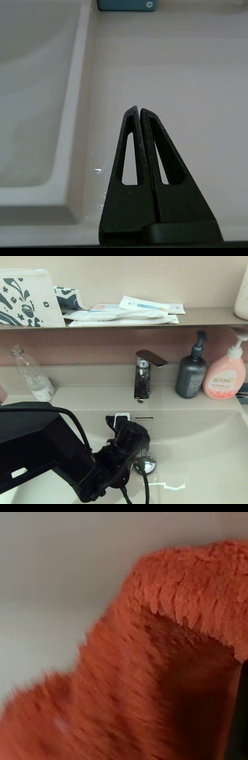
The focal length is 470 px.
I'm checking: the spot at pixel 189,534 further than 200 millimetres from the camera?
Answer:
nope
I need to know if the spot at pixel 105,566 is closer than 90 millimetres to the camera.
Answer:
nope
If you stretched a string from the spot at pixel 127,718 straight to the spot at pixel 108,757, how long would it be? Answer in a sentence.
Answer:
The real-world distance between the spot at pixel 127,718 and the spot at pixel 108,757 is approximately 13 millimetres.
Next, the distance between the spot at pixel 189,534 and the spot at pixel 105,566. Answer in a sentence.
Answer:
Going straight from the spot at pixel 189,534 to the spot at pixel 105,566 covers 28 millimetres.
